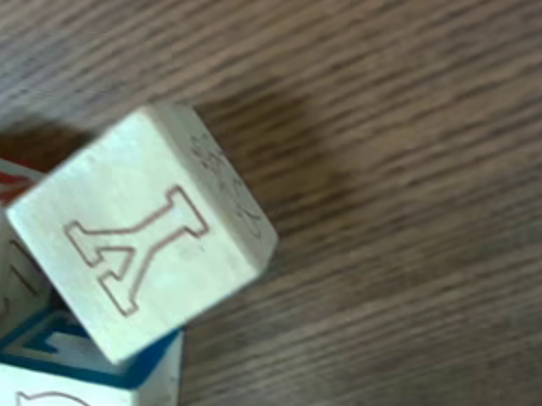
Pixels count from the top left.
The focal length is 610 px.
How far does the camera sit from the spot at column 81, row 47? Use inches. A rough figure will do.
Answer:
5 in.
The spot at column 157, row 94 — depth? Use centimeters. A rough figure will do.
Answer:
12 cm.
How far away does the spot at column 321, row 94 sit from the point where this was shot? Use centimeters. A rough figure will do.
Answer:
11 cm.
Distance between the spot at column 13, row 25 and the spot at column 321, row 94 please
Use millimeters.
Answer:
61 mm.
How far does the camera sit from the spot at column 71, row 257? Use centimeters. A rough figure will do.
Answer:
9 cm.
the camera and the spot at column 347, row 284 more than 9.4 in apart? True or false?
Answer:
False.
